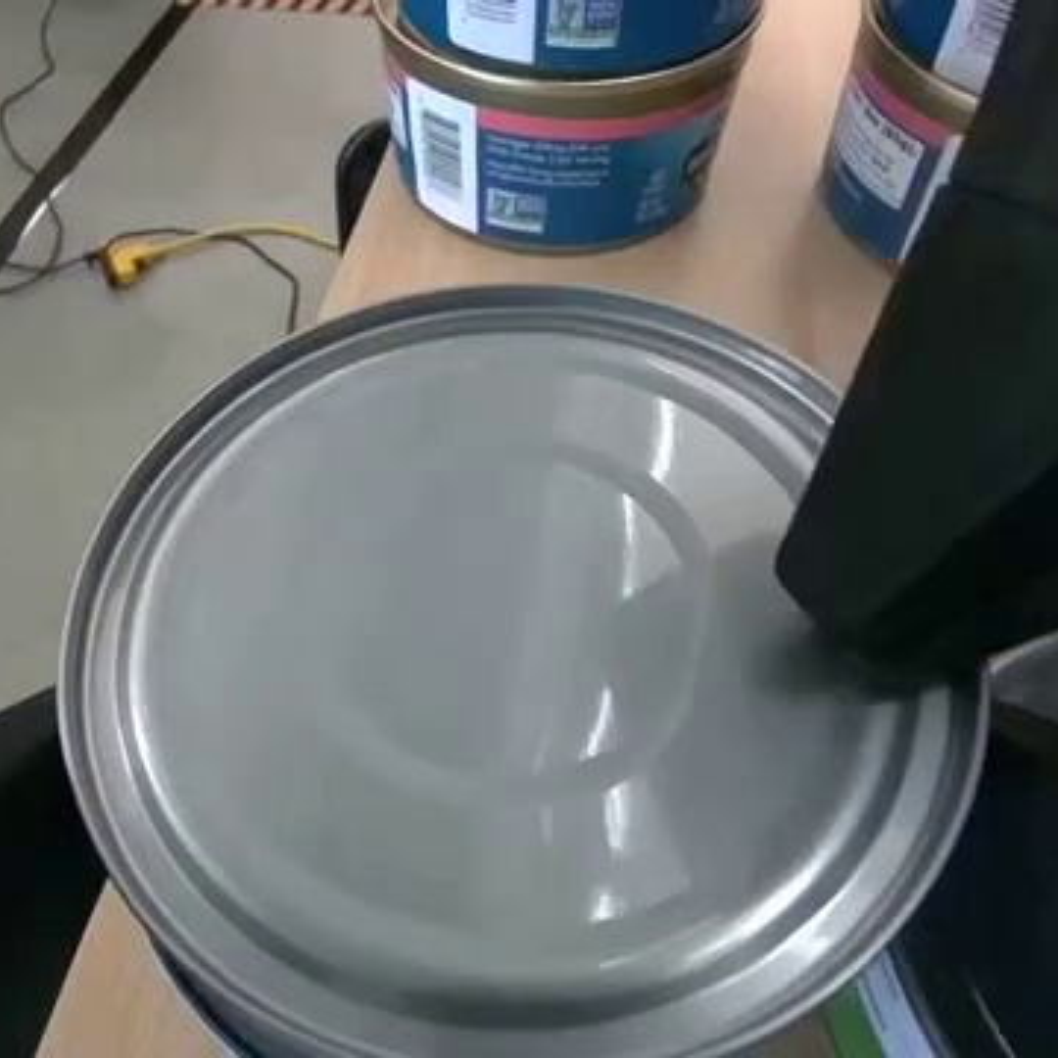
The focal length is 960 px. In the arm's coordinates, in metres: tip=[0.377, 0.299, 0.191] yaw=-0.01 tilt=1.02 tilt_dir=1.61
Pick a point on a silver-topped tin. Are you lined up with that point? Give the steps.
Silver-topped tin: at (498, 677)
Where the gripper would land if it went straight down: (507, 706)
Offset right in the picture ≈ -0.001 m
Offset up in the picture ≈ -0.010 m (measured parallel to the ground, though from here the point appears above the landing spot)
Picture right, in the arm's axes = (cos(yaw), sin(yaw)) = (cos(-0.01), sin(-0.01)) = (1.000, -0.010)
Picture up, in the arm's axes = (-sin(yaw), cos(yaw)) = (0.010, 1.000)
Move = offset right · picture right + offset up · picture up = -0.001 · (1.000, -0.010) + (-0.010) · (0.010, 1.000) = (-0.001, -0.010) m
Target = tip + move = (0.377, 0.299) + (-0.001, -0.010) = (0.376, 0.289) m
Distance to move = √((-0.001)² + (-0.010)²) = 0.010 m
Lined up (within 0.02 m)? 0.010 < 0.02, so yes
